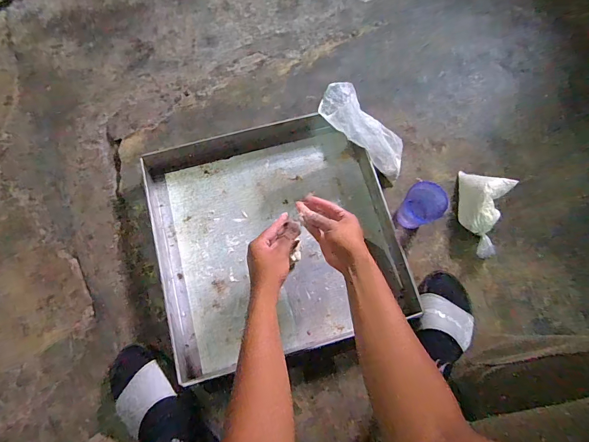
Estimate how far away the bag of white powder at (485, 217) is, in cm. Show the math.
Edge pixels: (487, 176), (487, 258)
Actual size: about 16.8 cm
Size in pixels = 258 - 176 = 82 px
Focal length: about 350 px
Depth = focal length * actual size / size in pixels = 350 * 16.8 / 82 = 71.7 cm
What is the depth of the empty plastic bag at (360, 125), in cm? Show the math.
Edge pixels: (326, 88), (401, 164)
Actual size: about 21.5 cm
Size in pixels = sqrt((401 - 326)^2 + (164 - 88)^2) = 107 px
Depth = focal length * actual size / size in pixels = 350 * 21.5 / 107 = 70.3 cm
